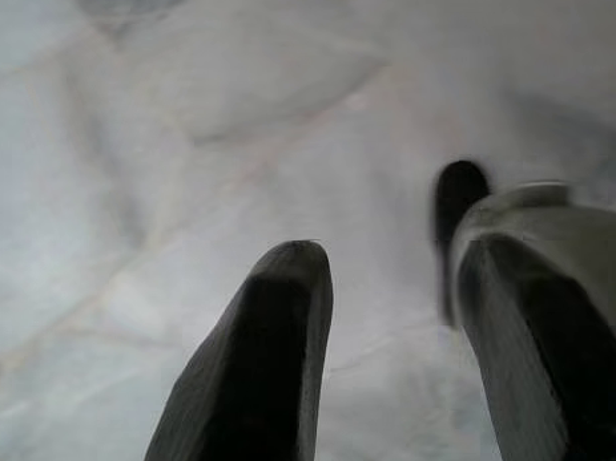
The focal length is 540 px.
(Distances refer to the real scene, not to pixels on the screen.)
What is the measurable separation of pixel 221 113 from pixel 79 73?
0.593ft

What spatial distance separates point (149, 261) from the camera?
26.42 inches

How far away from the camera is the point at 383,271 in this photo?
24.93 inches

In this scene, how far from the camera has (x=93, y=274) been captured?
682 millimetres

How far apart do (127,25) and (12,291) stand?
1.162 ft

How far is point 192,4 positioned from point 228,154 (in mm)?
180

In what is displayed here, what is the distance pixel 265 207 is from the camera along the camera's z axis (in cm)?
64.4

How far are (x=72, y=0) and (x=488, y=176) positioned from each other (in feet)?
1.75

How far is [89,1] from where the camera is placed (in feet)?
2.15

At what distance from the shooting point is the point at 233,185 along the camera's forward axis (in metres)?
0.65

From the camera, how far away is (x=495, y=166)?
604mm

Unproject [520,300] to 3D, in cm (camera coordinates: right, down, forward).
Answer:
(2.9, 1.0, 7.1)

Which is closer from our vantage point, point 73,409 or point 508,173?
point 508,173

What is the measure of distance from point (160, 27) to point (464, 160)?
0.39 metres

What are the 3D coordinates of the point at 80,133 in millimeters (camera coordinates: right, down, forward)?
(-271, -116, 669)

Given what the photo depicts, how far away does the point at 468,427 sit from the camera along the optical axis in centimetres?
64.3

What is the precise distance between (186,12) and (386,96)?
25.4cm

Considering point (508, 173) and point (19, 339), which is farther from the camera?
point (19, 339)

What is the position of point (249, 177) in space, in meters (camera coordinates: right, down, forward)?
(-0.068, -0.062, 0.643)

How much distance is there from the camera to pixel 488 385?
8.7cm
